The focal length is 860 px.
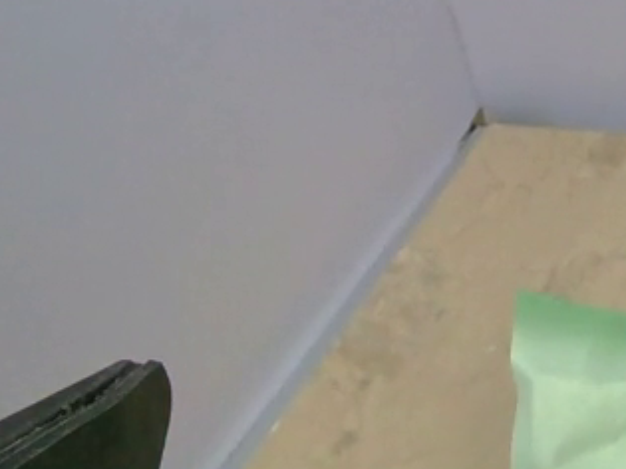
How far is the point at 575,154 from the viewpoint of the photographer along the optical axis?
32.07 inches

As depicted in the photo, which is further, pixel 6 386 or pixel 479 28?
pixel 479 28

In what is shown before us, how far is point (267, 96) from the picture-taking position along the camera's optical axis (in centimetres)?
70.9

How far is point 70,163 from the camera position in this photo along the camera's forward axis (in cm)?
59.2

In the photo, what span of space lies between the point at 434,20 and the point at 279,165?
0.261 m

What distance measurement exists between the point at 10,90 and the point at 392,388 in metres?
0.347

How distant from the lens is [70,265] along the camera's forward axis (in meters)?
0.599

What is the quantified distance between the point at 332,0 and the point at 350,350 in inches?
11.99

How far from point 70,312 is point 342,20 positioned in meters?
0.346

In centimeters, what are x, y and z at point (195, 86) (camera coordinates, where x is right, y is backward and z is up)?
(-8.3, -65.8, 11.0)

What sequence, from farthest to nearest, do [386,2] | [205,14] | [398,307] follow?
[386,2] > [398,307] > [205,14]

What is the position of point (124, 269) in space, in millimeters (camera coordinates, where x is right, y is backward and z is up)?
(-128, -630, -24)

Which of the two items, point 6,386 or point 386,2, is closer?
point 6,386

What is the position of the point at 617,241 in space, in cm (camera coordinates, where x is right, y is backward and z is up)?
(26.2, -70.5, -0.6)

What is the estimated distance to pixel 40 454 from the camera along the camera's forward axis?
0.361 ft

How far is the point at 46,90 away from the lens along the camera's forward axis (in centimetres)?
57.5

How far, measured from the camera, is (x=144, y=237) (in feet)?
2.094

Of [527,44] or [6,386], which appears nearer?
[6,386]

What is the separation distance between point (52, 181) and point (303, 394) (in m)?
0.265

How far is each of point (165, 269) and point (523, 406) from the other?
1.318 ft

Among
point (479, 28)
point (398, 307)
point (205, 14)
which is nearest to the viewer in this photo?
point (205, 14)

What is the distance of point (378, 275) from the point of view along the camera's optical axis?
0.794m

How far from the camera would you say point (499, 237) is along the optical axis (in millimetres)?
767
